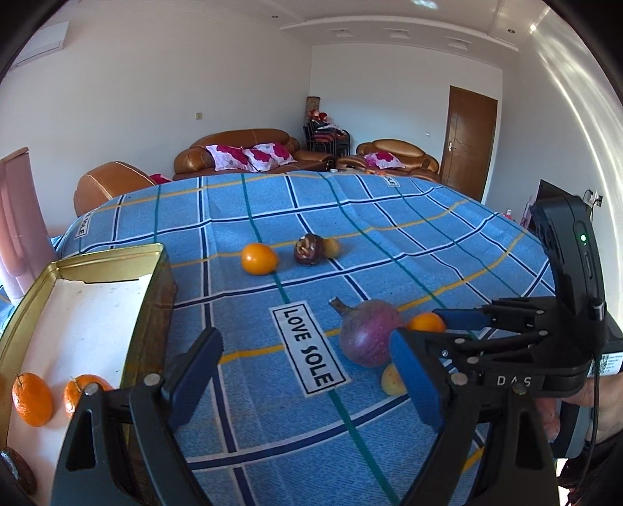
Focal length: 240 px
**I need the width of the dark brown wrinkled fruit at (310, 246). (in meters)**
about 0.036 meters

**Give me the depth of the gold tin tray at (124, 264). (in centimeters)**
about 21.7 centimeters

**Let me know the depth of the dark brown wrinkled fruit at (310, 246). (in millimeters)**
about 276 millimeters

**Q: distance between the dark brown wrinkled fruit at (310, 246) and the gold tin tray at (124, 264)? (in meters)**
about 0.223 meters

